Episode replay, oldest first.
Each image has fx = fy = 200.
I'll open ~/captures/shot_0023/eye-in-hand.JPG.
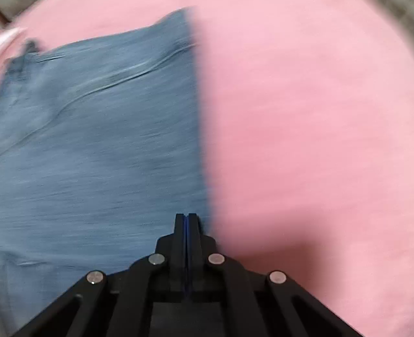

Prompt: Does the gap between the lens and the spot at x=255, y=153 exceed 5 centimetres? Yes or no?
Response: Yes.

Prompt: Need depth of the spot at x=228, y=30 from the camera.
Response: 15.5 centimetres.

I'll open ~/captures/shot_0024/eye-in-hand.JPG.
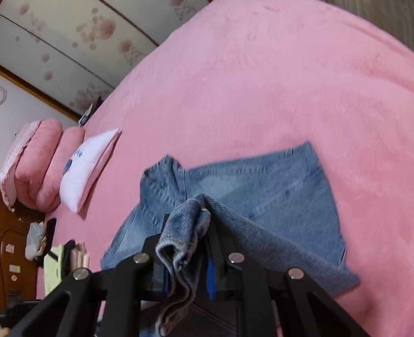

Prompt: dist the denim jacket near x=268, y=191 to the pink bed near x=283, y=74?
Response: 25.3 centimetres.

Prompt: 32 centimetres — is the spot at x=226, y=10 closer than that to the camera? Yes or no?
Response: No.

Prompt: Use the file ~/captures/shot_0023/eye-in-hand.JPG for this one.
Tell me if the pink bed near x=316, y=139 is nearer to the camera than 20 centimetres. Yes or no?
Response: Yes.

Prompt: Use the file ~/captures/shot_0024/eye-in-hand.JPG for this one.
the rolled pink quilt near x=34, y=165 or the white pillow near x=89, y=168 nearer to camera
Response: The white pillow.

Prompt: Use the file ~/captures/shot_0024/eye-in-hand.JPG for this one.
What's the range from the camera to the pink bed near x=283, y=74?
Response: 36.6 centimetres.

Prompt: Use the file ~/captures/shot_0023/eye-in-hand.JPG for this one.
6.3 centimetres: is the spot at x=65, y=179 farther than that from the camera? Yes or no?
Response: Yes.

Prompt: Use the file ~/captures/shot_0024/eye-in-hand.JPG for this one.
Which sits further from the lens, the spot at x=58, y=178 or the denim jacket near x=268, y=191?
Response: The spot at x=58, y=178.

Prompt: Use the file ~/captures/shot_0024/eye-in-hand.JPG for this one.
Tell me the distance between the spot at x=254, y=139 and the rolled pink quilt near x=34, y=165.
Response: 125.8 centimetres.

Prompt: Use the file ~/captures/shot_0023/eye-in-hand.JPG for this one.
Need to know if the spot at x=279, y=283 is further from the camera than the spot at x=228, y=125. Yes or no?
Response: No.

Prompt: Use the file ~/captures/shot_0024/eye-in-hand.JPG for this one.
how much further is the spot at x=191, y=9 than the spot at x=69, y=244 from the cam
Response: 84.2 centimetres.

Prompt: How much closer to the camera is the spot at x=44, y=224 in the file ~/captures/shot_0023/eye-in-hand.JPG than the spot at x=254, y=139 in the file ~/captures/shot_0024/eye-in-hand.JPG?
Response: 24.3 centimetres.

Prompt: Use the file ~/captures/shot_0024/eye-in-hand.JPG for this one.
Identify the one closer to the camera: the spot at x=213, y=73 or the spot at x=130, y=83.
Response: The spot at x=213, y=73.

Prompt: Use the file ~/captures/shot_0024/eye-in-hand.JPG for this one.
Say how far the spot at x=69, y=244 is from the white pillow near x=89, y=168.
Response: 32.6 centimetres.

